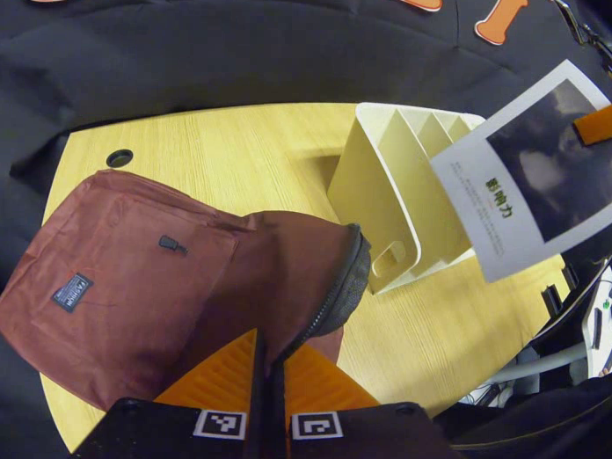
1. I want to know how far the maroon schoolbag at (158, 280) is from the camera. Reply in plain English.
I'd say 11.5 inches.
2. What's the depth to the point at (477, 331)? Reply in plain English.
That's 17.0 inches.
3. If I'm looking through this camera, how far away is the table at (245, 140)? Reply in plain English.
About 21.4 inches.
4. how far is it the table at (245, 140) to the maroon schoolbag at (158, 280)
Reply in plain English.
The distance is about 15.0 inches.
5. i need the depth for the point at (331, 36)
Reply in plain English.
Close to 17.1 inches.
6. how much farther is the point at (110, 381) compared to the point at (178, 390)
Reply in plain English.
5.1 inches farther.
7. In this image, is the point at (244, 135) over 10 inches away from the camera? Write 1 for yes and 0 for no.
1
